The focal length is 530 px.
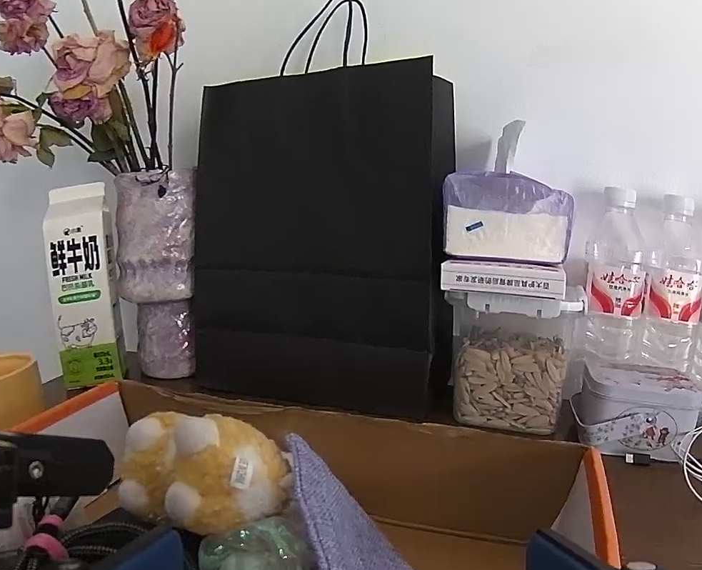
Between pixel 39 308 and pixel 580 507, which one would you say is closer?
pixel 580 507

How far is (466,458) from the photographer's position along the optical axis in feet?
0.915

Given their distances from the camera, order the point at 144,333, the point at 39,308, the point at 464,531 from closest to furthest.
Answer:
the point at 464,531, the point at 144,333, the point at 39,308

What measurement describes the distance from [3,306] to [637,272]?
1010 millimetres

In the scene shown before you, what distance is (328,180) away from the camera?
1.591 ft

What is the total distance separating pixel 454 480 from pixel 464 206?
0.221 m

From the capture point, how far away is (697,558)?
24.5 cm

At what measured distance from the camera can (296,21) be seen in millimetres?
586

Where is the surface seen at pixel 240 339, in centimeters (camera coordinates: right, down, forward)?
(-11.4, 5.4, 53.9)

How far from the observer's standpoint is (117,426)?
354mm

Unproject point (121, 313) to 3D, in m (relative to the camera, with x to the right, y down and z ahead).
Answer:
(-0.284, 0.025, 0.619)

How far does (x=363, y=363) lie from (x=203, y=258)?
205 millimetres

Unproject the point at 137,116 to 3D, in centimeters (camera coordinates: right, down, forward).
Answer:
(-26.0, -22.2, 60.5)

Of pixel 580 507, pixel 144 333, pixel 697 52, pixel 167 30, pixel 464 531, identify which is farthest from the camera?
pixel 144 333

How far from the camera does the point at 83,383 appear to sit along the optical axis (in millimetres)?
555

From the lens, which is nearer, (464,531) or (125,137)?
(464,531)

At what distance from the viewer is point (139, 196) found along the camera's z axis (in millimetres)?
543

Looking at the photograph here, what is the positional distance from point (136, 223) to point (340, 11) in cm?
33.0

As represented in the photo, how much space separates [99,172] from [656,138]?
2.358 ft

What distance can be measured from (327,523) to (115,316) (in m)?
0.462

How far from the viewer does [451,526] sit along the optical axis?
289mm

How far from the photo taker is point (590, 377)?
41.5cm

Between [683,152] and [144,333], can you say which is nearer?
[683,152]
